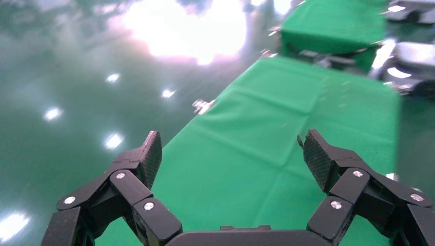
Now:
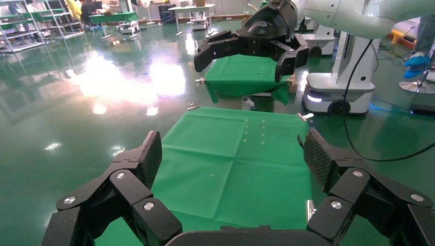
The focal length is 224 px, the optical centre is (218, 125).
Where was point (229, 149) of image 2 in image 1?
[304, 105]
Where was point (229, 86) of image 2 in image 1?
[306, 40]
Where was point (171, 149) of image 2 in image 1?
[243, 93]
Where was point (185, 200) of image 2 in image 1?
[256, 143]
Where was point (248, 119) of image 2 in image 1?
[328, 78]
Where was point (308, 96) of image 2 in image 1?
[389, 69]
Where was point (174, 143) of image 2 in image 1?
[246, 86]
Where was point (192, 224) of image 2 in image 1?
[262, 167]
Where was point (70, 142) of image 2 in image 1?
[134, 74]
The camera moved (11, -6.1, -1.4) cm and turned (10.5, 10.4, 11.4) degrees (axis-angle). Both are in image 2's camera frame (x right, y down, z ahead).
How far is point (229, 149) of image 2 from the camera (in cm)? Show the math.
Same point in image 1: (304, 105)
Lens distortion: small
With the camera's turn undone = (304, 105) rotated by (-10.5, -10.4, -11.4) degrees = (258, 134)
Parallax in x = 258 - 229 = 29 px
Pixels from centre = 258 - 218 = 40 px
Depth = (focal length * move right - pixels from centre * move ahead) / parallax = (224 * 11 - 40 * (-1.4)) / 29 = (2464 - (-56)) / 29 = 2520 / 29 = 86.9 cm
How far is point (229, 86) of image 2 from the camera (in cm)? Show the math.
Same point in image 1: (306, 40)
Lens distortion: small
With the camera's turn undone = (306, 40) rotated by (-10.5, -10.4, -11.4) degrees = (246, 77)
Parallax in x = 246 - 229 = 17 px
Pixels from centre = 246 - 218 = 28 px
Depth = (focal length * move right - pixels from centre * move ahead) / parallax = (224 * 11 - 28 * (-1.4)) / 17 = (2464 - (-39.2)) / 17 = 2503.2 / 17 = 147.2 cm
